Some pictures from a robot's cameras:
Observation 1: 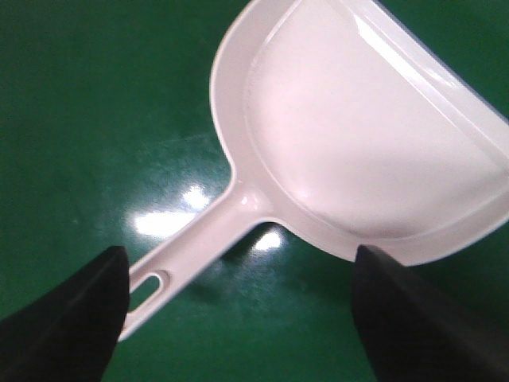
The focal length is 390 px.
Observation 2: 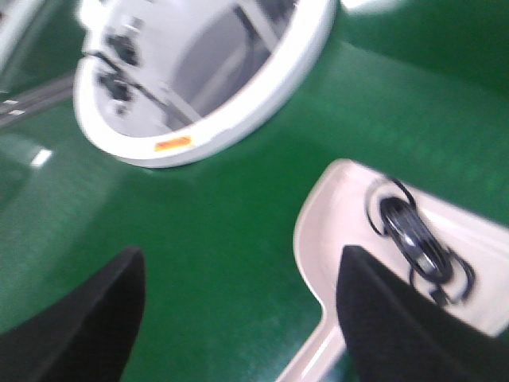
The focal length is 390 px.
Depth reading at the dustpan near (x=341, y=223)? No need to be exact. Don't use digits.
Forty-seven centimetres

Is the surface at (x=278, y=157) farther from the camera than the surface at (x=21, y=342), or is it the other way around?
The surface at (x=278, y=157)

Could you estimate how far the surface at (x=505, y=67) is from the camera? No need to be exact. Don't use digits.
Forty-five centimetres

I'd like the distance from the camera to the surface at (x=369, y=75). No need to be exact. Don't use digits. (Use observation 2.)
Fifty-four centimetres

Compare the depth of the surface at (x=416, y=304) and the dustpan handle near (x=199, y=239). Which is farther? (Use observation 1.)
The dustpan handle near (x=199, y=239)

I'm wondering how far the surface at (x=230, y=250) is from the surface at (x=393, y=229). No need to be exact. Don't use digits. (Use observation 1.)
Thirteen centimetres

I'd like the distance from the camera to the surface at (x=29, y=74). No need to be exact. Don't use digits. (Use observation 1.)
Thirty-eight centimetres

